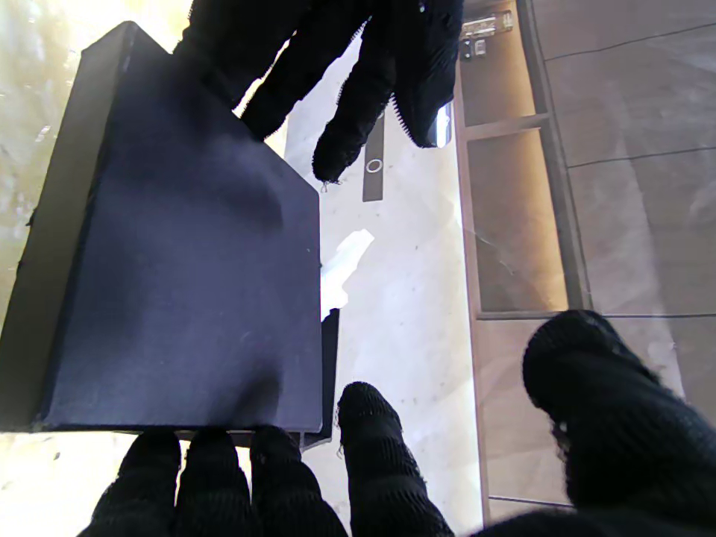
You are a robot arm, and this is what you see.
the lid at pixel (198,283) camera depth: 12.7 centimeters.
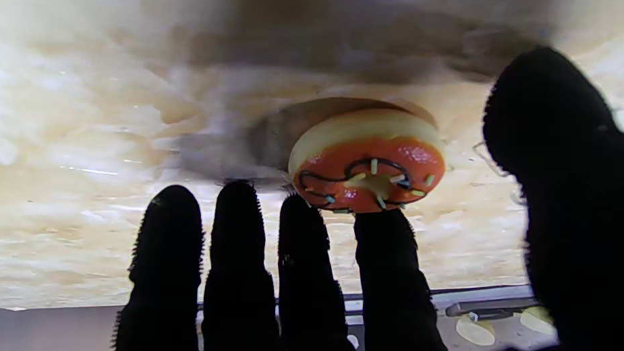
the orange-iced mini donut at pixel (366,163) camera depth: 10.7 centimeters.
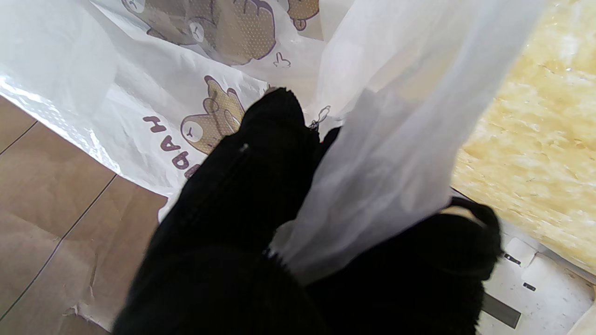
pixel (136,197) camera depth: 48.1 centimeters.
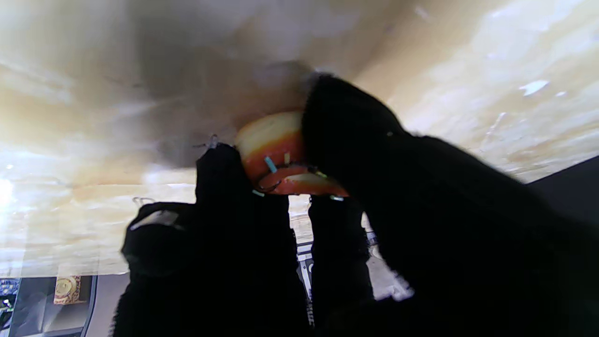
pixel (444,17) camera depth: 6.6 centimeters.
